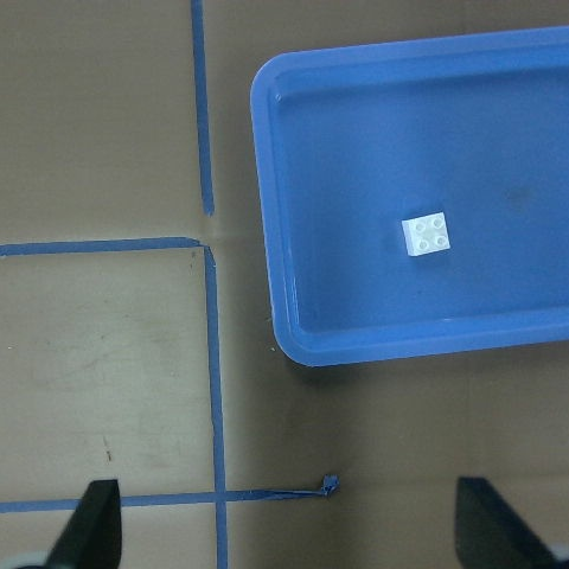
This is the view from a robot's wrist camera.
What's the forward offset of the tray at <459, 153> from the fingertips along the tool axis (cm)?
36 cm ahead.
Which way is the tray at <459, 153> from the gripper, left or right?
I'm going with right.
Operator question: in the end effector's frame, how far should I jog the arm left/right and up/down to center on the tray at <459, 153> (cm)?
You'd move 18 cm right and 14 cm up.
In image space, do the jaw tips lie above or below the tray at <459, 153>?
The jaw tips appear below the tray at <459, 153> in the photo.
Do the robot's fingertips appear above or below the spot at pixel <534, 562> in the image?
The robot's fingertips appear above the spot at pixel <534, 562> in the image.
